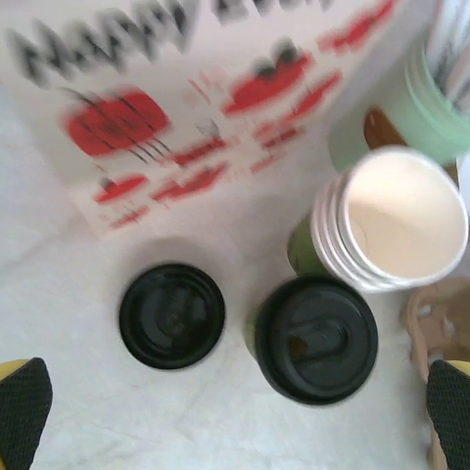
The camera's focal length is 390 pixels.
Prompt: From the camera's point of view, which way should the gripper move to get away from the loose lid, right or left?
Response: right

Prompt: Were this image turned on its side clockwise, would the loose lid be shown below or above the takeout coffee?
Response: above

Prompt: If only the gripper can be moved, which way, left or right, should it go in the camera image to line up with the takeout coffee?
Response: right

